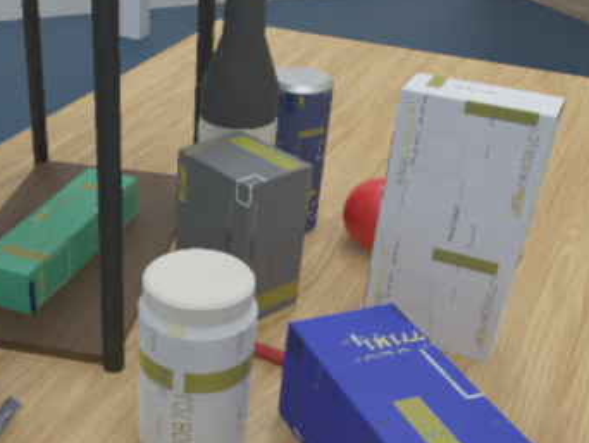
Camera-wise, the spot at (224, 274) or the box at pixel (247, 211), which is closer?
The spot at (224, 274)
Camera-wise, the spot at (338, 99) or the spot at (200, 190), which is closer?
The spot at (200, 190)
Camera-wise, the spot at (290, 138) or the spot at (274, 405), which is closer?
The spot at (274, 405)
For this image, determine the depth of the spot at (197, 242).
~65.1 centimeters
I need to know: is the spot at (267, 280) over 30 centimeters from the camera?
Yes
Any idea how far the spot at (267, 280) is from the box at pixel (247, 211)?
~6.9 centimeters
Estimate how far the spot at (290, 138) lies from the spot at (274, 405) in the physical scene.
~24.1 centimeters
